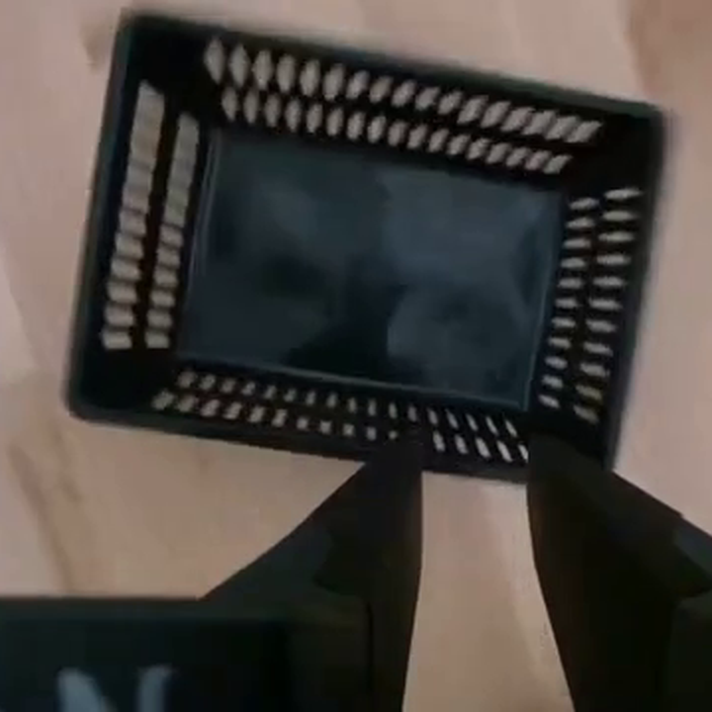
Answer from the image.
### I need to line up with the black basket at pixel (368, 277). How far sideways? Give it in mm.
28 millimetres left

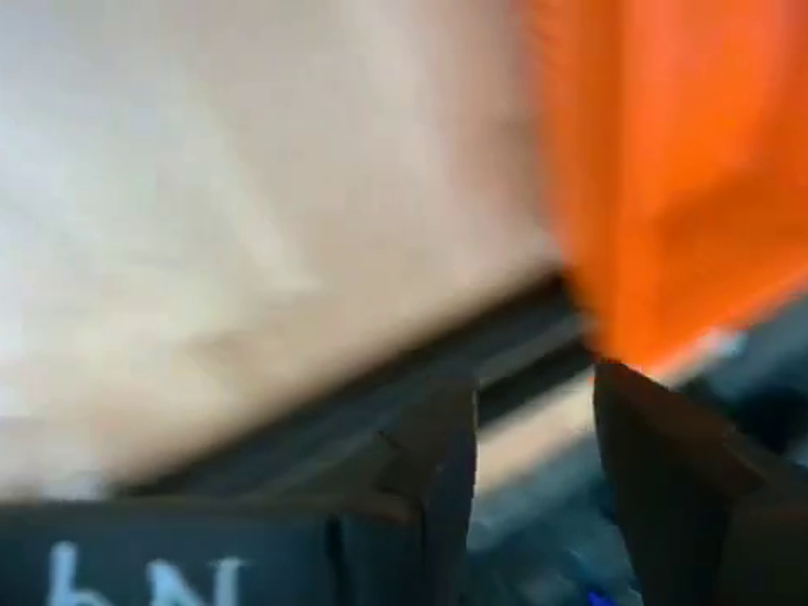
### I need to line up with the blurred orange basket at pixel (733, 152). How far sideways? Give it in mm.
85 millimetres right

